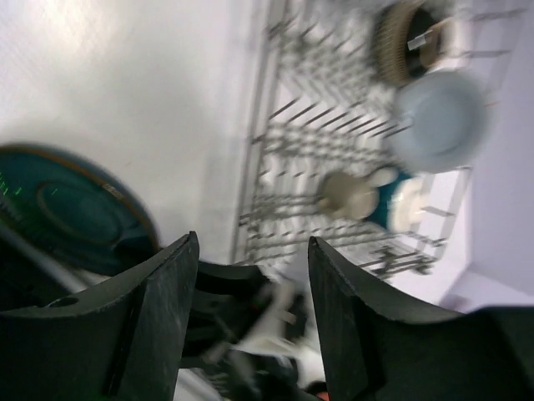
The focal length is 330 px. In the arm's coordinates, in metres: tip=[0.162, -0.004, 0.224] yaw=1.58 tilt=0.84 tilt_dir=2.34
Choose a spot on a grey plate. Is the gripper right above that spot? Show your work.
Grey plate: pixel (444, 108)
Spot straight below the gripper: (120, 160)
Gap right in the picture: about 0.427 m
Gap up in the picture: about 0.040 m
Picture right, in the arm's axes = (cos(yaw), sin(yaw)) = (cos(1.58), sin(1.58)) = (-0.009, 1.000)
Picture up, in the arm's axes = (-sin(yaw), cos(yaw)) = (-1.000, -0.009)
Move = gap right * picture right + gap up * picture up = 0.427 * (-0.009, 1.000) + 0.040 * (-1.000, -0.009) = (-0.044, 0.427) m
Target = tip + move = (0.162, -0.004) + (-0.044, 0.427) = (0.118, 0.423) m
Length of the move = sqrt((-0.044)^2 + 0.427^2) = 0.429 m
Lined up (within 0.02 m)? 0.429 >= 0.02, so no
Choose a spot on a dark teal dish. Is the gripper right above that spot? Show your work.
Dark teal dish: pixel (60, 202)
Spot straight below the gripper: (120, 160)
Gap right in the picture: about -0.056 m
Gap up in the picture: about -0.023 m
Picture right, in the arm's axes = (cos(yaw), sin(yaw)) = (cos(1.58), sin(1.58)) = (-0.009, 1.000)
Picture up, in the arm's axes = (-sin(yaw), cos(yaw)) = (-1.000, -0.009)
Move = gap right * picture right + gap up * picture up = -0.056 * (-0.009, 1.000) + (-0.023) * (-1.000, -0.009) = (0.024, -0.056) m
Target = tip + move = (0.162, -0.004) + (0.024, -0.056) = (0.186, -0.060) m
Length of the move = sqrt(0.024^2 + (-0.056)^2) = 0.061 m
Lined up (within 0.02 m)? 0.061 >= 0.02, so no
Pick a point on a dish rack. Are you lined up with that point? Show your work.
Dish rack: pixel (321, 121)
Spot straight below the gripper: (120, 160)
Gap right in the picture: about 0.257 m
Gap up in the picture: about 0.023 m
Picture right, in the arm's axes = (cos(yaw), sin(yaw)) = (cos(1.58), sin(1.58)) = (-0.009, 1.000)
Picture up, in the arm's axes = (-sin(yaw), cos(yaw)) = (-1.000, -0.009)
Move = gap right * picture right + gap up * picture up = 0.257 * (-0.009, 1.000) + 0.023 * (-1.000, -0.009) = (-0.025, 0.257) m
Target = tip + move = (0.162, -0.004) + (-0.025, 0.257) = (0.137, 0.253) m
Length of the move = sqrt((-0.025)^2 + 0.257^2) = 0.258 m
Lined up (within 0.02 m)? 0.258 >= 0.02, so no
